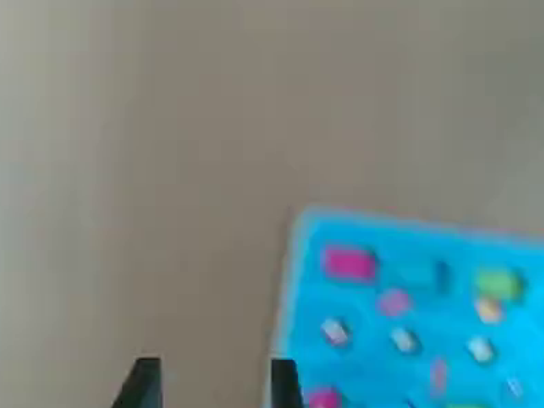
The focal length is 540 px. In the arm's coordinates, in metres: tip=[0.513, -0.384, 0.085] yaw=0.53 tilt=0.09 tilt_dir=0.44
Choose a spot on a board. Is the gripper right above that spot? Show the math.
Board: pixel (532, 356)
Going straight down, the gripper lands at: (214, 296)
Offset right in the picture ≈ 0.152 m
Offset up in the picture ≈ -0.032 m
Picture right, in the arm's axes = (cos(yaw), sin(yaw)) = (cos(0.53), sin(0.53)) = (0.863, 0.506)
Picture up, in the arm's axes = (-sin(yaw), cos(yaw)) = (-0.506, 0.863)
Move = offset right × picture right + offset up × picture up = 0.152 × (0.863, 0.506) + (-0.032) × (-0.506, 0.863) = (0.147, 0.049) m
Target = tip + move = (0.513, -0.384) + (0.147, 0.049) = (0.660, -0.335) m
Distance to move = √(0.147² + 0.049²) = 0.155 m
Lined up (within 0.02 m)? 0.155 ≥ 0.02, so no
